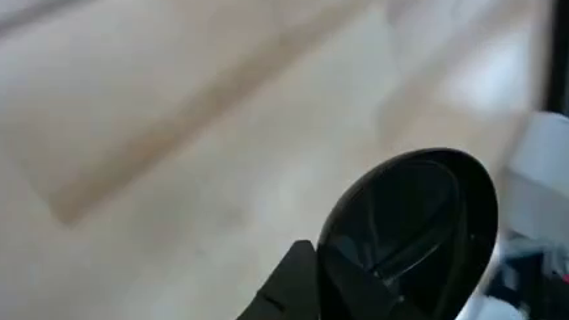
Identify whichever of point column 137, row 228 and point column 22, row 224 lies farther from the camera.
Point column 137, row 228, I'd say.
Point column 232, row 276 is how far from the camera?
It's roughly 0.149 m from the lens.
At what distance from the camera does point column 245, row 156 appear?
Close to 0.144 m.
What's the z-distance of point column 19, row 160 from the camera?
Approximately 0.093 m.
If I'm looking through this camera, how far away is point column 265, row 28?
It's roughly 0.141 m from the lens.
